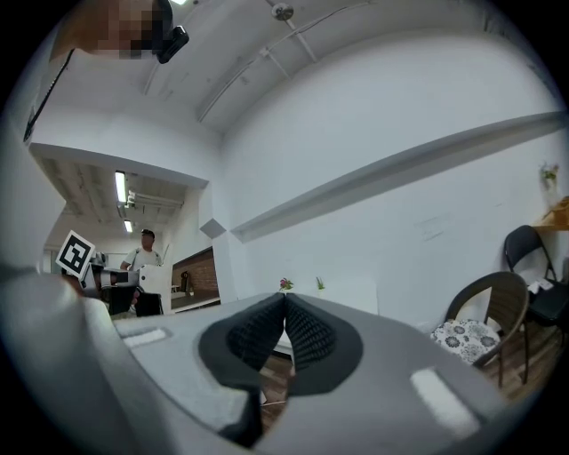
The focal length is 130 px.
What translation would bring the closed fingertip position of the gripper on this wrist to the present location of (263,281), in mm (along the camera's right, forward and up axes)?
(-219, 1195, -510)

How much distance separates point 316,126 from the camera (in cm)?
91.8

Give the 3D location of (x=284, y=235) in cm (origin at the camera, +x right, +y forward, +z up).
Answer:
(-0.8, 120.6, -8.9)

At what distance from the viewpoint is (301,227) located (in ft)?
3.66

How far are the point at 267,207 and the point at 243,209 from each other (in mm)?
329

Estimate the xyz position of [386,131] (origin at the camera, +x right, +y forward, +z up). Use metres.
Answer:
(0.633, 0.624, 0.594)

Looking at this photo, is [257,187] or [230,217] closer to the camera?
[257,187]

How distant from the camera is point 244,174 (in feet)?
4.46

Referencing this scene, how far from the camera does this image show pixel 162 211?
3.46 meters

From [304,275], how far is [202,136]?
2.27 m

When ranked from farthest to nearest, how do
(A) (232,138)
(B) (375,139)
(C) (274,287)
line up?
(A) (232,138)
(C) (274,287)
(B) (375,139)

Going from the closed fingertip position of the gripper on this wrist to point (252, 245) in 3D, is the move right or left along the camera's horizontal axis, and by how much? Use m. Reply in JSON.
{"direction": "left", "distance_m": 0.352}

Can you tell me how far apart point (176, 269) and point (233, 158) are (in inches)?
153.67

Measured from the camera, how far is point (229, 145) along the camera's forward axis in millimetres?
1669

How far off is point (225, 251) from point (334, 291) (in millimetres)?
1166

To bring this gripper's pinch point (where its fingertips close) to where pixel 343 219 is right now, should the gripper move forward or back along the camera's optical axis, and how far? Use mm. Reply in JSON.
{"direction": "forward", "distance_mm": 821}

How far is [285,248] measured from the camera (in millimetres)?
1186

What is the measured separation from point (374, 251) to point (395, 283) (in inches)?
9.99

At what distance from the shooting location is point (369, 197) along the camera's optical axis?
834mm

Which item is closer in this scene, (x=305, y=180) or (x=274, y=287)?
(x=305, y=180)

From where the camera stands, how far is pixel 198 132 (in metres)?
1.53

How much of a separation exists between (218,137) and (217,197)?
1204 millimetres

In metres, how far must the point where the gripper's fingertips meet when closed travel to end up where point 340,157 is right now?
0.94

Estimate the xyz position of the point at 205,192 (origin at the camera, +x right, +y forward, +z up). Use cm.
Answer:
(-101.9, 153.8, 43.1)

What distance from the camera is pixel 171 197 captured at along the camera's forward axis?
9.166 feet

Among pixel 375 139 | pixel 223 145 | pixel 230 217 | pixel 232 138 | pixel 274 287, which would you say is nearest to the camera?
pixel 375 139

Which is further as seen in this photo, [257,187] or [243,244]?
[243,244]
